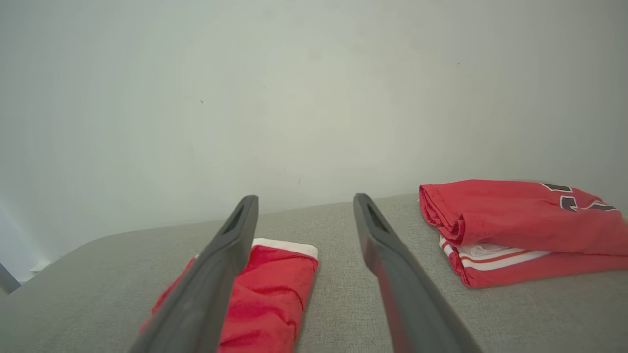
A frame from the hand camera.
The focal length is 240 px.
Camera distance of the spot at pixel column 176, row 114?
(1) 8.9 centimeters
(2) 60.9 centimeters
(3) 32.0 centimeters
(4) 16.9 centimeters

(2) 60.9 centimeters

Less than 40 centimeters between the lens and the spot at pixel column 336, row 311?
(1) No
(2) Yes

(2) Yes

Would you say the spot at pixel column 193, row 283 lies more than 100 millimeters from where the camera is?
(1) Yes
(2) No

(2) No

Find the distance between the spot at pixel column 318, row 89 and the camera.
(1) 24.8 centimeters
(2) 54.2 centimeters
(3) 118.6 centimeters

(2) 54.2 centimeters

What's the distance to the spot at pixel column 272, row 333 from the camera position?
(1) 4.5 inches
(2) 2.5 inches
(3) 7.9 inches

(3) 7.9 inches

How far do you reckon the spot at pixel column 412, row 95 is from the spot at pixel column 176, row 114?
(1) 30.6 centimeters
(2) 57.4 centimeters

(2) 57.4 centimeters

